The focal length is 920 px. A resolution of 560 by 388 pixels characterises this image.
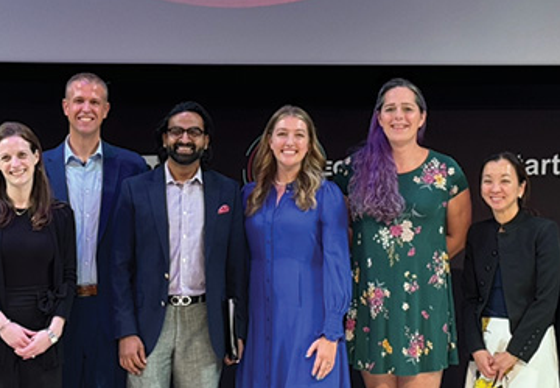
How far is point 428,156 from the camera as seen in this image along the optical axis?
348 centimetres

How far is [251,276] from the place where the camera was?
3.40 meters

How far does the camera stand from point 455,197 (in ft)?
11.5

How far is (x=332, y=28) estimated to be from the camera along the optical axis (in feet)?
13.5

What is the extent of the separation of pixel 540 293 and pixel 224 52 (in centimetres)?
175

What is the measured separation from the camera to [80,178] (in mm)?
3616

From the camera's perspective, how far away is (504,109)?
453cm

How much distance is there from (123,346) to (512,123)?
7.51 feet

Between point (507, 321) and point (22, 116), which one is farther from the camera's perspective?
point (22, 116)

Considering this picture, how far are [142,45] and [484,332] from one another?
1962mm

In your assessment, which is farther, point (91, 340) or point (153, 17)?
point (153, 17)

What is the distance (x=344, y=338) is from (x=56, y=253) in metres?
1.07

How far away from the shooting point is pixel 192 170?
11.1ft

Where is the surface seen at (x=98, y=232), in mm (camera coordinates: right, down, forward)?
(-711, 153, 3589)

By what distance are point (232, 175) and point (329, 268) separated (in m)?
1.48

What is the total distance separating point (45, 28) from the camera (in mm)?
4157

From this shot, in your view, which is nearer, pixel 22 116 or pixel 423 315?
pixel 423 315

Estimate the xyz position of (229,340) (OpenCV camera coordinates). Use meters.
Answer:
(-0.18, 0.53, 3.31)

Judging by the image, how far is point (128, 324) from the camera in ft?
10.7

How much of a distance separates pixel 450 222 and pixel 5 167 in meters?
1.67

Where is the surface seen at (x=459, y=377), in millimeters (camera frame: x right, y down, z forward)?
(898, 918, 4553)
